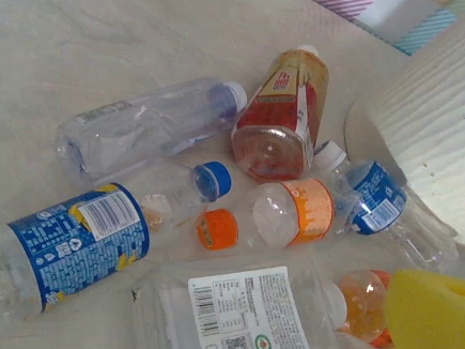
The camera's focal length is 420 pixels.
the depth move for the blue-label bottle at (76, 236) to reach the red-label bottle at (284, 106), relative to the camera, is farther
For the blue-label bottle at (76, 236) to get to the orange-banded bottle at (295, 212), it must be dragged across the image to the right.
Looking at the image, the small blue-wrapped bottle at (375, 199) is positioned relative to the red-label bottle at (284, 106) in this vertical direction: down.
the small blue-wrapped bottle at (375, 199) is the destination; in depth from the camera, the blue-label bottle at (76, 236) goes farther
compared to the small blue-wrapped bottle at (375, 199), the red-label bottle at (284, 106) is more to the left in this shot.
